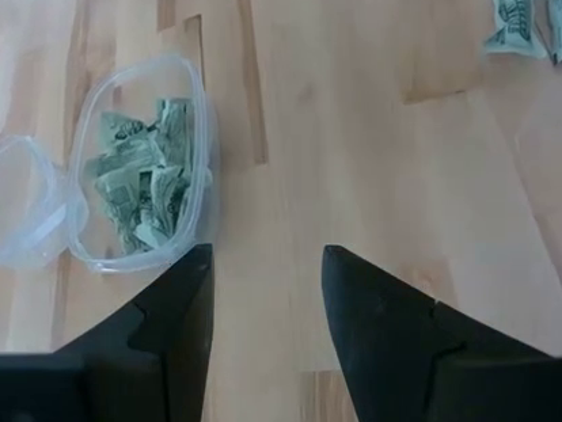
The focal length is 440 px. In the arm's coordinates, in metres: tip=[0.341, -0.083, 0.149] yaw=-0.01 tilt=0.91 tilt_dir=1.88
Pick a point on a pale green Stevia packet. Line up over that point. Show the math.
Pale green Stevia packet: pixel (516, 40)
Where the gripper would land: (353, 349)
Gap right in the image ≈ 0.111 m
Gap up in the image ≈ 0.149 m
Image right, in the arm's axes = (cos(yaw), sin(yaw)) = (cos(-0.01), sin(-0.01)) = (1.000, -0.010)
Image up, in the arm's axes = (-sin(yaw), cos(yaw)) = (0.010, 1.000)
Move = gap right * image right + gap up * image up = 0.111 * (1.000, -0.010) + 0.149 * (0.010, 1.000) = (0.112, 0.148) m
Target = tip + move = (0.341, -0.083) + (0.112, 0.148) = (0.453, 0.065) m
Distance to move = sqrt(0.112^2 + 0.148^2) = 0.186 m
Lined up to begin with (within 0.02 m)? 0.186 >= 0.02, so no
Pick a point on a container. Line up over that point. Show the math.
Container: pixel (160, 79)
Where the gripper would land: (353, 349)
Gap right in the image ≈ -0.124 m
Gap up in the image ≈ 0.215 m
Image right, in the arm's axes = (cos(yaw), sin(yaw)) = (cos(-0.01), sin(-0.01)) = (1.000, -0.010)
Image up, in the arm's axes = (-sin(yaw), cos(yaw)) = (0.010, 1.000)
Move = gap right * image right + gap up * image up = -0.124 * (1.000, -0.010) + 0.215 * (0.010, 1.000) = (-0.122, 0.216) m
Target = tip + move = (0.341, -0.083) + (-0.122, 0.216) = (0.219, 0.133) m
Distance to move = sqrt((-0.122)^2 + 0.216^2) = 0.248 m
Lined up to begin with (within 0.02 m)? 0.248 >= 0.02, so no
